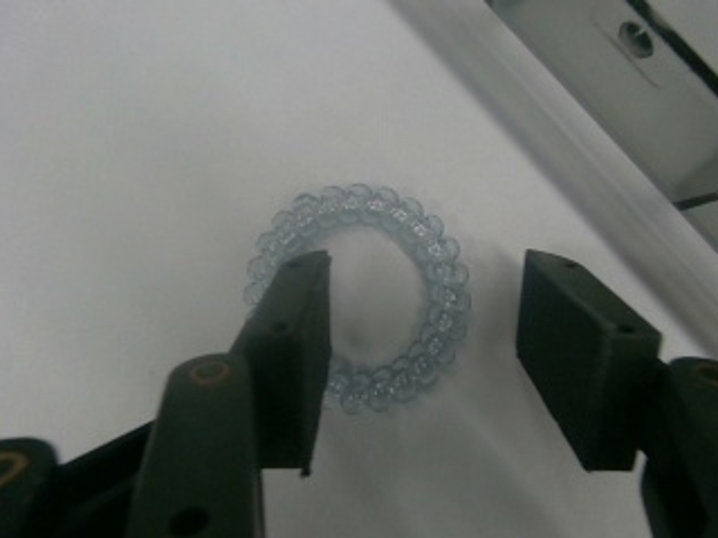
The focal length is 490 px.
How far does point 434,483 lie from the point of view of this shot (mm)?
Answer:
The camera is 112 millimetres from point 434,483.
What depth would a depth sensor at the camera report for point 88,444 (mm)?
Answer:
About 123 millimetres from the camera.
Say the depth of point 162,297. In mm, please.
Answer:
Estimated at 121 millimetres.
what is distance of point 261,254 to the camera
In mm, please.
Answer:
Its depth is about 118 millimetres.
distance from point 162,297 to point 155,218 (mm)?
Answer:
About 19 millimetres apart.
